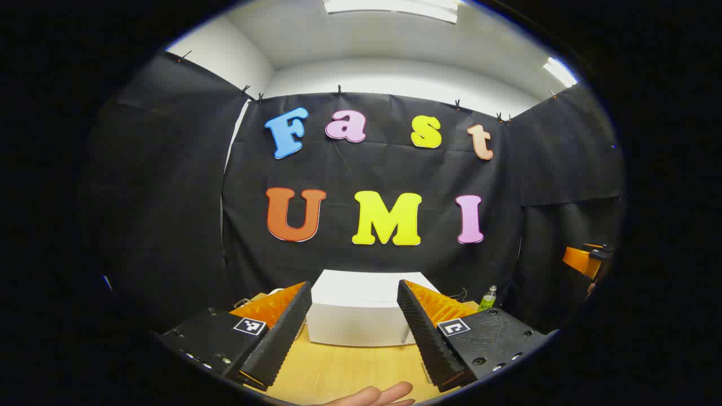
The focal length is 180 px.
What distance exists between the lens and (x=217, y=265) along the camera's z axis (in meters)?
0.670

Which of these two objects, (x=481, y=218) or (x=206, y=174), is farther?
(x=481, y=218)

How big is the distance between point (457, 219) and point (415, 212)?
221mm

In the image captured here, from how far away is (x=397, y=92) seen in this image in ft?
2.932

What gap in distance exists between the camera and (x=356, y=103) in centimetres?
86.5

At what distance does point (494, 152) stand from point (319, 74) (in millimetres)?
1275

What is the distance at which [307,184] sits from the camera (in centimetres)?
83.1

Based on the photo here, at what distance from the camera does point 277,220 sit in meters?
0.802

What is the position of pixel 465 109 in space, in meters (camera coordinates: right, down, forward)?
(0.691, -0.702, 0.857)

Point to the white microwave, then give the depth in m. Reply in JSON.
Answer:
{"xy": [358, 316], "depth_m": 0.372}

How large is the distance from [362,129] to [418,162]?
0.344 metres

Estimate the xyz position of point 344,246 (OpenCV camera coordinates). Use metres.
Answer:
(-0.066, 0.213, 0.808)

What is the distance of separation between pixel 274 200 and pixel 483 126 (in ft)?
4.329

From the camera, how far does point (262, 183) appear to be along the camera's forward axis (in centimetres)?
81.5

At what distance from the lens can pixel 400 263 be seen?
803 millimetres

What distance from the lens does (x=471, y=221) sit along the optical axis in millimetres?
785
